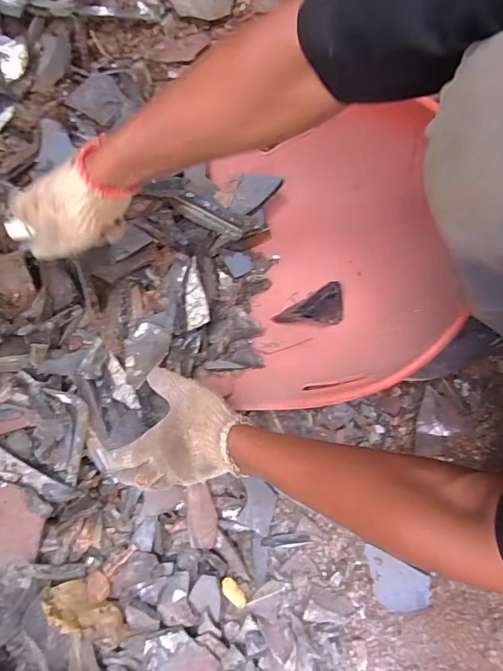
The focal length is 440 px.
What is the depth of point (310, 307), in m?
0.586
